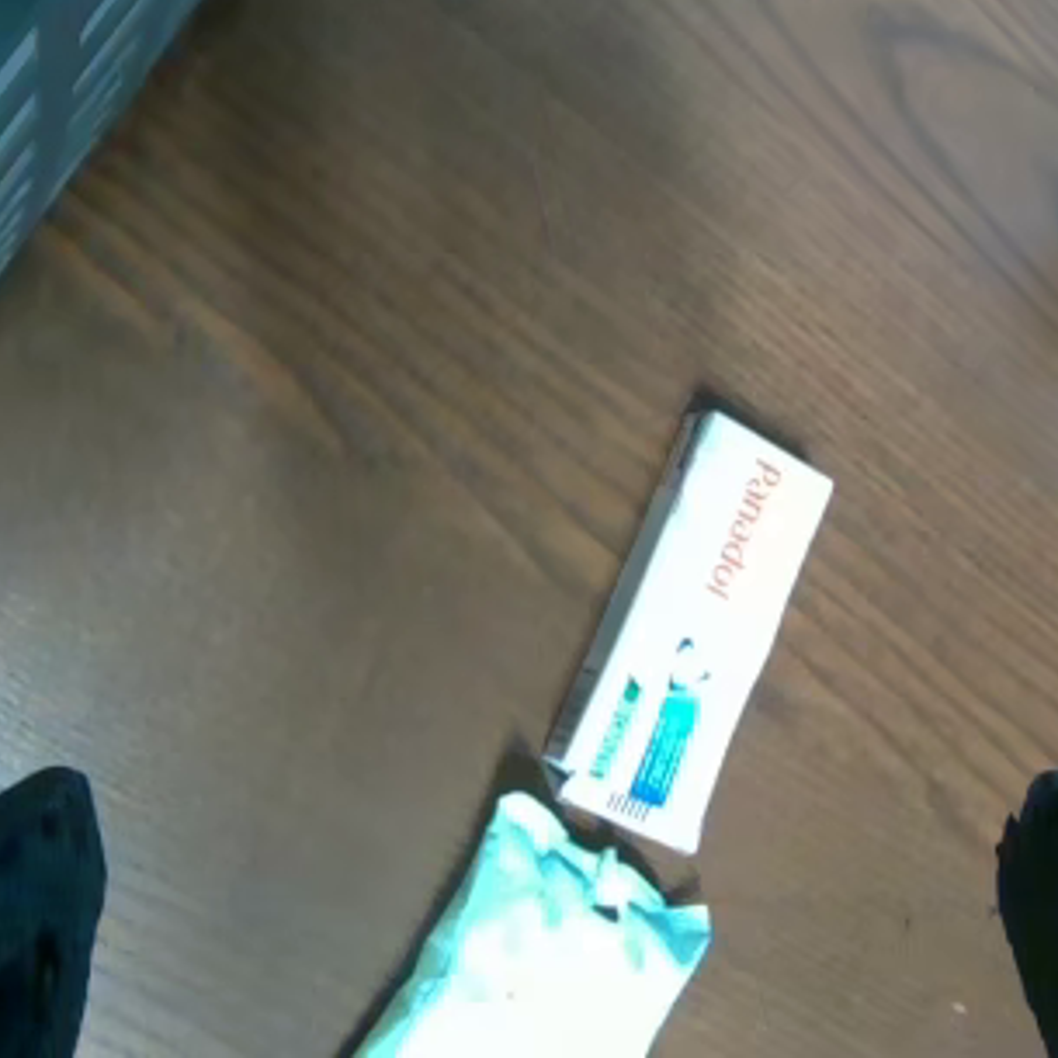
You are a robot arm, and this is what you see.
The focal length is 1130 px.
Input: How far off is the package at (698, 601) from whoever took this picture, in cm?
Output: 35cm.
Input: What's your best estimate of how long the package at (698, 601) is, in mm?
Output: 126mm.
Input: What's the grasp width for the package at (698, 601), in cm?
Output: 6cm.
